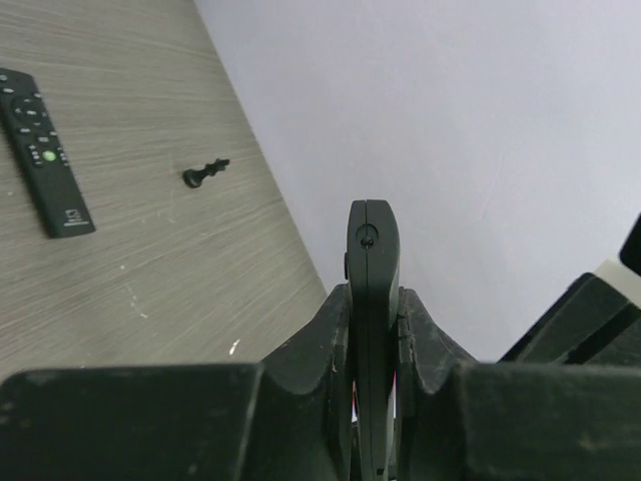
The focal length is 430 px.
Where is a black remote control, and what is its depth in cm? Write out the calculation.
Pixel: (12, 87)
Opposite edges: (3, 68), (73, 235)
Apparent span = √((73 − 3)² + (235 − 68)²) = 181 px
Actual span ≈ 15.3 cm
Depth = focal length × actual span / apparent span = 430 × 15.3 / 181 = 36.3 cm
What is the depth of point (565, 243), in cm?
72.4
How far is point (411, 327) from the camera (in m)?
0.102
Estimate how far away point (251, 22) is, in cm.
72.4
